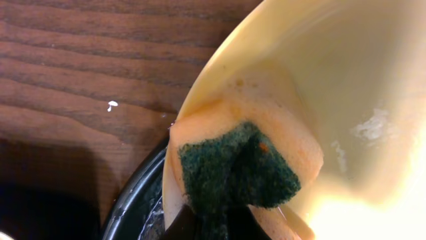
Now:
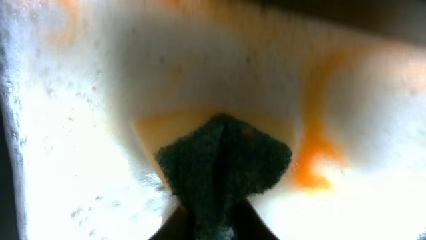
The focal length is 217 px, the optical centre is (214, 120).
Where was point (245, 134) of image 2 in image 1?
moved
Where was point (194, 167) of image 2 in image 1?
moved
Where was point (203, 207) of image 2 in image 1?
on the gripper
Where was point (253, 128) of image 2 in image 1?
moved
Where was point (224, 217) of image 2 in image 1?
on the gripper
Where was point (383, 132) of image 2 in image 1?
out of view
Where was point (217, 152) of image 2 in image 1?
moved
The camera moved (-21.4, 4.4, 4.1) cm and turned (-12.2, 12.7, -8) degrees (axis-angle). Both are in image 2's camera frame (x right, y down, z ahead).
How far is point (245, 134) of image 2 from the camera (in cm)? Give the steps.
In image 1: it moved, so can't triangulate
Depth ~ 7.8 cm
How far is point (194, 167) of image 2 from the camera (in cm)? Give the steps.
In image 1: it moved, so can't triangulate
Depth ~ 7.6 cm
